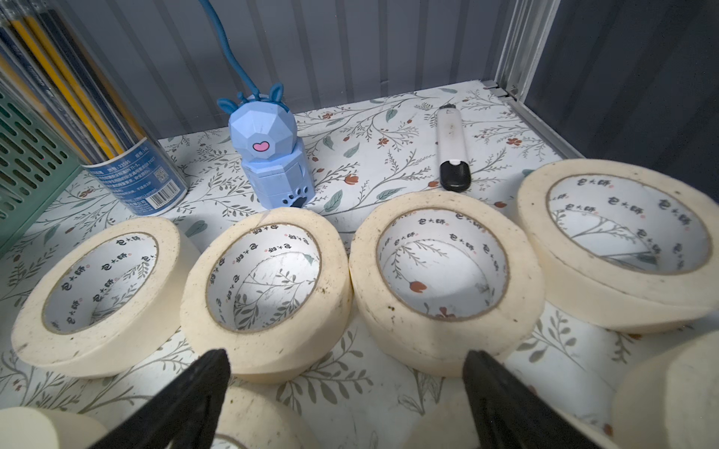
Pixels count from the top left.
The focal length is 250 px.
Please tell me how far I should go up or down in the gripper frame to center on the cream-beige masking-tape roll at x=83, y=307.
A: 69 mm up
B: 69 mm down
B
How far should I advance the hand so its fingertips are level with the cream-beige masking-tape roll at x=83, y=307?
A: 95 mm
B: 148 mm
A
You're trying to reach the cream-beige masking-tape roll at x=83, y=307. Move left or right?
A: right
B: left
B
